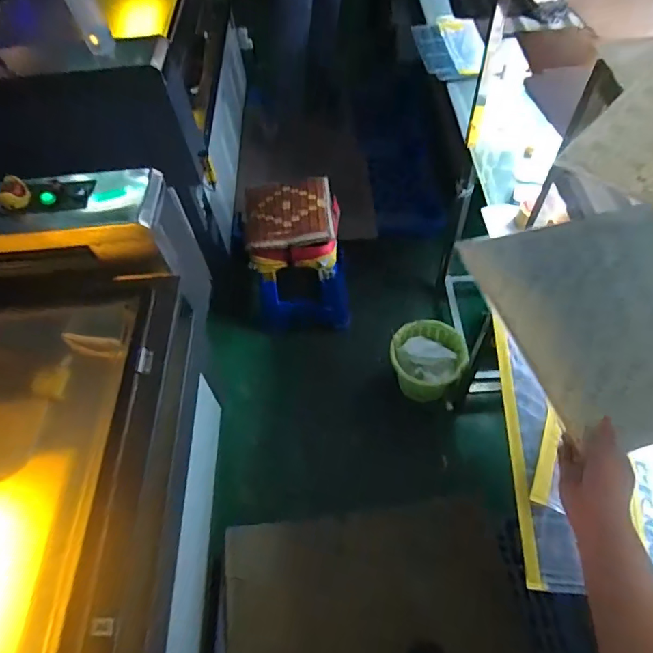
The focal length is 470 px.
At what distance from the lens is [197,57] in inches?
64.35

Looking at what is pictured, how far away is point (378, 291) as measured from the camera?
228.4 centimetres

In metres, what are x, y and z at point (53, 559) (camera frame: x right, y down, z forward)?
(-0.408, 0.350, 0.707)

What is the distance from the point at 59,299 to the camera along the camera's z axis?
132.0cm

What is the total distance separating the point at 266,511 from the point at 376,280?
48.81 inches

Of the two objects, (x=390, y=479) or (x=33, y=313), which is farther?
(x=390, y=479)

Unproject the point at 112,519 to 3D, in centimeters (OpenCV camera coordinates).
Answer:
(-32.3, 29.1, 71.1)

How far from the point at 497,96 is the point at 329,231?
0.63m

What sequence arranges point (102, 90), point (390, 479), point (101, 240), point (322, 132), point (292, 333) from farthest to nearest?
point (322, 132), point (292, 333), point (390, 479), point (102, 90), point (101, 240)

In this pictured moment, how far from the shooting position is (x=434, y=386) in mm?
1542

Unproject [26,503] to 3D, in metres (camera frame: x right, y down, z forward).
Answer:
(-0.566, 0.334, 0.892)

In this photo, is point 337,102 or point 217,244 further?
point 337,102

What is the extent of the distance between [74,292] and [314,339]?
87.1cm

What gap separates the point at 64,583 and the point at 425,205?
1956mm

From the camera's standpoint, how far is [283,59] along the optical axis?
2.04 m

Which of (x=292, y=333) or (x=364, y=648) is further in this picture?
(x=292, y=333)

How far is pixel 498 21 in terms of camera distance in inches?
43.31

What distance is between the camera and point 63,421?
0.92 metres

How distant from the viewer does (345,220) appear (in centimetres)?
200.6

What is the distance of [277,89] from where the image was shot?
2115mm

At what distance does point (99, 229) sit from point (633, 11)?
1028 mm

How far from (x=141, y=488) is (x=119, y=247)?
0.48 m

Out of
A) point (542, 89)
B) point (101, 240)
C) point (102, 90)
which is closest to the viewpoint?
point (101, 240)
